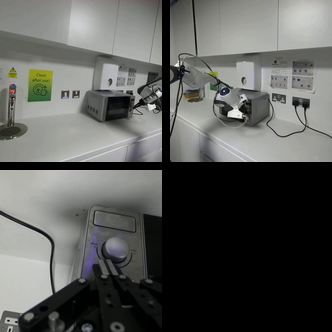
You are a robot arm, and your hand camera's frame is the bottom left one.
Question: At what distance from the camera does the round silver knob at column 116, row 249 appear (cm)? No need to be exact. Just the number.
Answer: 18

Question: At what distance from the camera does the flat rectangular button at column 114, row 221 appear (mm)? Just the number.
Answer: 214

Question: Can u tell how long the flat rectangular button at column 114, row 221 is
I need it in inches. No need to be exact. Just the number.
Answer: 2

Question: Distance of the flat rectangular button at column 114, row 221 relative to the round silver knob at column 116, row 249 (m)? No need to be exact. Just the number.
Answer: 0.05

